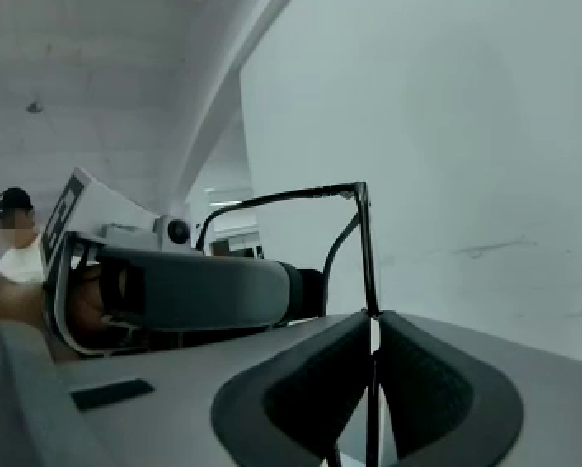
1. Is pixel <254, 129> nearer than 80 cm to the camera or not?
No.
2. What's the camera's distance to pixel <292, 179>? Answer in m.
Roughly 0.942 m from the viewpoint.
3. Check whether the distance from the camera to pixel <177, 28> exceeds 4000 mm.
No.
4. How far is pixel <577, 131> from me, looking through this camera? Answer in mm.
189 mm from the camera.
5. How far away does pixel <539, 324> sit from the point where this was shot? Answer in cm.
That's 30.2 cm.
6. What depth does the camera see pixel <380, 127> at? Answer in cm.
54.4 cm or so.
